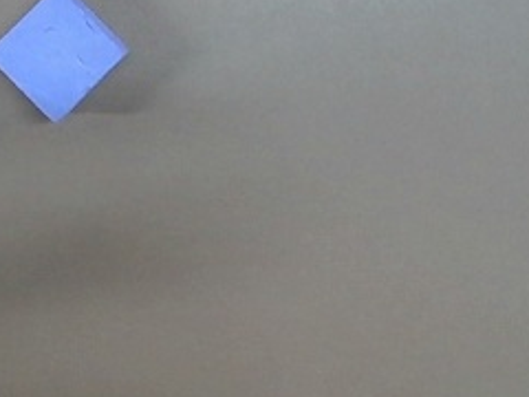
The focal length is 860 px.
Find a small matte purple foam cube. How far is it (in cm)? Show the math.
Location: (56, 51)
Endpoints: (21, 89), (96, 15)
Apparent span = √((96 - 21)² + (89 - 15)²) = 105 px
Physical span ≈ 6.3 cm
Distance from the camera = focal length × physical span / apparent span = 860 × 6.3 / 105 = 51.6 cm
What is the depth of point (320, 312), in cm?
58.6
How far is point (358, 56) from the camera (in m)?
0.562
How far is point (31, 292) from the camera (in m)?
0.587
